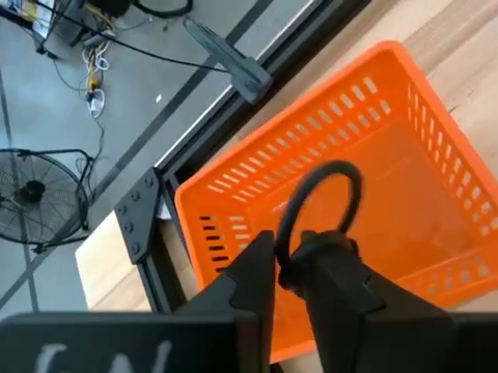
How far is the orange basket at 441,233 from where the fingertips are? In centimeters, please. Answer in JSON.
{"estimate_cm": 11.1}
